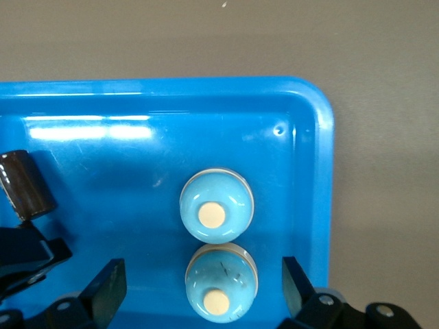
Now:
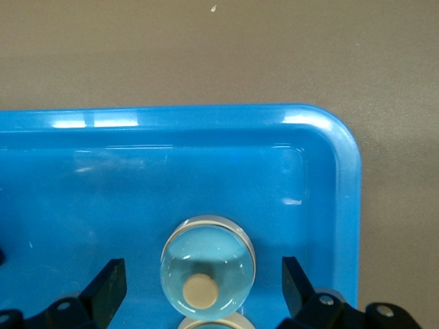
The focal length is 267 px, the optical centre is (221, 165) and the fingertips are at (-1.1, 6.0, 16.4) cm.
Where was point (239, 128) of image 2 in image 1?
[240, 95]
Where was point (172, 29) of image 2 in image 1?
[191, 20]
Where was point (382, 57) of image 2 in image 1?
[355, 43]
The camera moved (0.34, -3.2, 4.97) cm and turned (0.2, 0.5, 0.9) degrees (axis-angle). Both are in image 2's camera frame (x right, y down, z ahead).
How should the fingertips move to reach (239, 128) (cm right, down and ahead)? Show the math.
In image 1: (240, 95)
Lens distortion: small
Corrected for the turn = (240, 95) rotated by (-0.2, -0.5, -0.9) degrees = (237, 96)
Shift in y = 96 - 128 = -32 px
Pixels from centre = 96 - 165 = -69 px
Depth = (focal length * move down - pixels from centre * move ahead) / shift = (267 * (-3.2) - (-69) * 4.97) / (-32) = (-854.4 - (-342.93)) / (-32) = -511.47 / (-32) = 16.0 cm
Right of the camera = (x - centre x) * depth / focal length = (239 - 221) * 16.0 / 267 = 1.1 cm
Down from the camera = (y - centre y) * depth / focal length = (128 - 165) * 16.0 / 267 = -2.2 cm
Offset = (right, down, depth) - fingertips = (1.1, -2.2, 16.0) - (-1.1, 6.0, 16.4) = (2.2, -8.2, -0.4) cm
Between the fingers? no
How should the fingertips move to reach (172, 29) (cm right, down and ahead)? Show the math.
In image 1: (191, 20)
Lens distortion: small
Corrected for the turn = (191, 20) rotated by (-0.2, -0.5, -0.9) degrees = (186, 22)
Shift in x = 186 - 172 = 14 px
Pixels from centre = 186 - 221 = -35 px
Depth = (focal length * move right - pixels from centre * move ahead) / shift = (267 * 0.34 - (-35) * 4.97) / 14 = (90.78 - (-173.95)) / 14 = 264.73 / 14 = 18.9 cm
Right of the camera ~ -3.5 cm
Down from the camera ~ -9.8 cm
Offset = (right, down, depth) - fingertips = (-3.5, -9.8, 18.9) - (-1.1, 6.0, 16.4) = (-2.4, -15.8, 2.5) cm
Between the fingers? no
